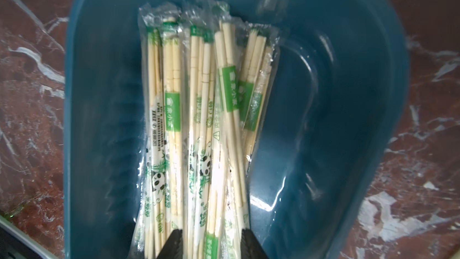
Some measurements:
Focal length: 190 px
Input: Relative to the gripper, where exactly is the green label seen at (x=173, y=106): left/right, above/below, ahead/behind (mm)? Format: JSON Positive means right and down and forward.
Output: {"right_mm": -29, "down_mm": -41, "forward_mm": 66}
